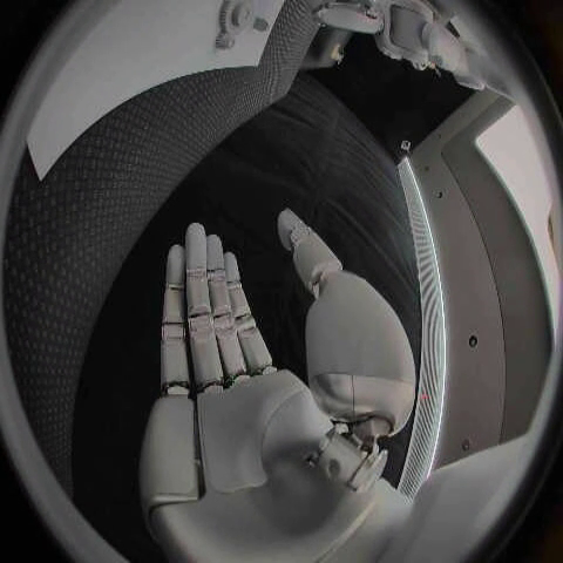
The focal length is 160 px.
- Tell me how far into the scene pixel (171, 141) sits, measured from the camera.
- Around 16.6 centimetres
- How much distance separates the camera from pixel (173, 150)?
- Around 18.0 centimetres
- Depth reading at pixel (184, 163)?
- Around 22.7 centimetres
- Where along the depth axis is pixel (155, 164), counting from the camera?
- Around 16.0 centimetres
